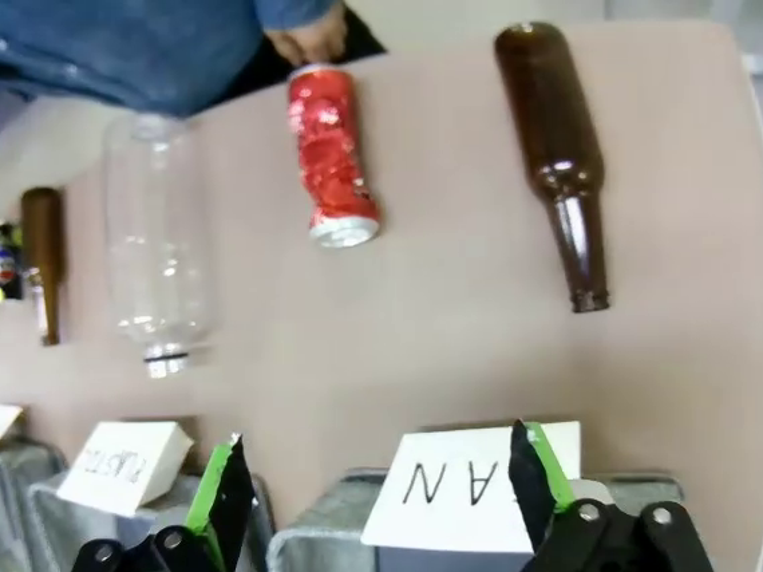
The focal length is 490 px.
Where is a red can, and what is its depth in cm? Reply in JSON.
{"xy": [329, 158], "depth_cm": 33.0}
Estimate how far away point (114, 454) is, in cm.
41.9
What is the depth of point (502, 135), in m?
0.32
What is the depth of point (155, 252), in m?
0.41
